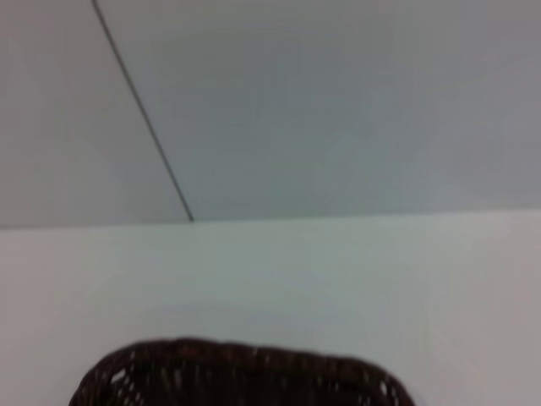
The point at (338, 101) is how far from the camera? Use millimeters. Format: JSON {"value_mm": 421}
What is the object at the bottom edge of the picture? It looks like a dark brown woven basket, only partly in view.
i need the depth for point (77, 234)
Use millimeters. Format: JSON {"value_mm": 578}
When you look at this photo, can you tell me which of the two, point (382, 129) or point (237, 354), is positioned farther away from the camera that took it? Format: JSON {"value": "point (382, 129)"}
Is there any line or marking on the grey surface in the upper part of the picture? Yes, a thin dark line runs diagonally across its left side.
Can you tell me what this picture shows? It is a slightly blurry view of the top of a dark brown woven basket against a plain white area, with a pale grey surface above it.
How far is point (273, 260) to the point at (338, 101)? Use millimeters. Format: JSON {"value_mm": 166}
